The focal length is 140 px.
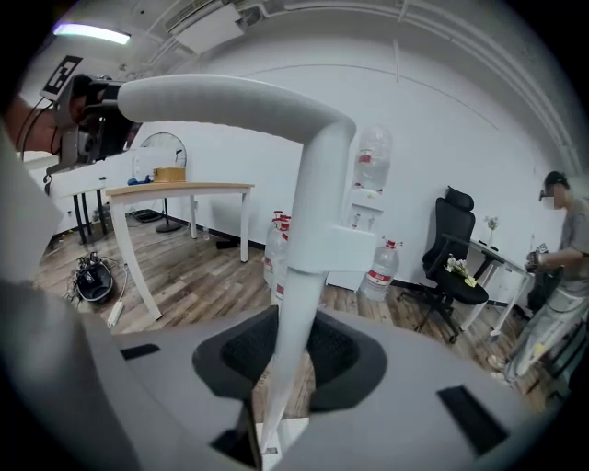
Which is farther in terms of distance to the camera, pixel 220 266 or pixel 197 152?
pixel 197 152

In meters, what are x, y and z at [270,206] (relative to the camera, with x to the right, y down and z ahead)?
(-0.258, -0.340, 1.429)

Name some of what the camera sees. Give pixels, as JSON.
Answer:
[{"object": "bent grip", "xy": [221, 95]}]

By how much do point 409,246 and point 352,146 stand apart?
3.514ft

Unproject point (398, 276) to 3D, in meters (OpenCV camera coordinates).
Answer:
(1.093, 0.395, 1.230)

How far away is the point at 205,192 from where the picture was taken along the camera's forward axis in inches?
29.00

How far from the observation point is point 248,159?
1.327m

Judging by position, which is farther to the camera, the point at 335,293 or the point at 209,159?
the point at 209,159

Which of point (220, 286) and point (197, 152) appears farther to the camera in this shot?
point (197, 152)

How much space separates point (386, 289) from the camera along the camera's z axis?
41.38 inches

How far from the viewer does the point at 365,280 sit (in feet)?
3.605

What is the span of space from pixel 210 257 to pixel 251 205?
706mm

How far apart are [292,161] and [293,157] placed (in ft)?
0.118

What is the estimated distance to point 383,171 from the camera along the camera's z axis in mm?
841

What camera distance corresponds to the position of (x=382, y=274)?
3.297 feet

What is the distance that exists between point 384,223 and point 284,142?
1.141 meters

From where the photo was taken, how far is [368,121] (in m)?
0.912

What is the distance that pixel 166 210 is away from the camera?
1.630 m
